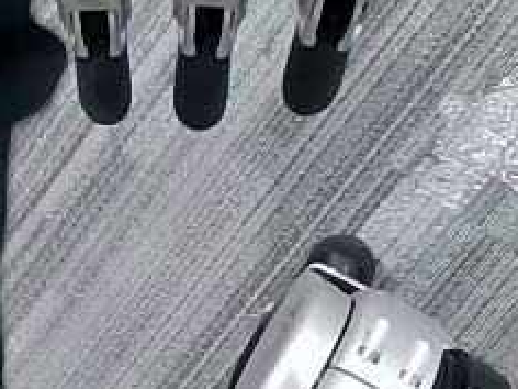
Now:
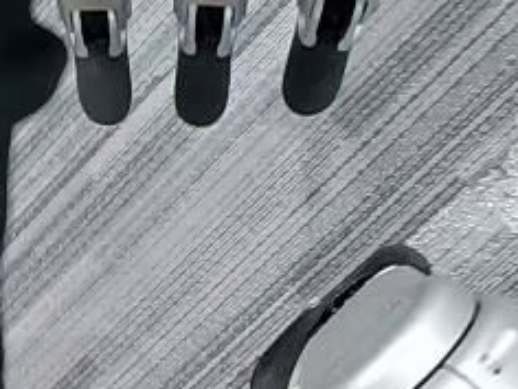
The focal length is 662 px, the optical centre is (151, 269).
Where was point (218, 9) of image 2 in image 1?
on the gripper
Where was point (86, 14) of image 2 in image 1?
on the gripper
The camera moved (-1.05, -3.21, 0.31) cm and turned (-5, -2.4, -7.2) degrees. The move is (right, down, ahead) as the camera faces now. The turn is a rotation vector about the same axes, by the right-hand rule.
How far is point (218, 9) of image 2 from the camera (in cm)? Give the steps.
Same point in image 1: it moves with the camera, so can't triangulate
Depth ≈ 15.8 cm
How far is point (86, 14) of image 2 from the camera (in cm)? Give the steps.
Same point in image 1: it moves with the camera, so can't triangulate
Depth ≈ 15.1 cm
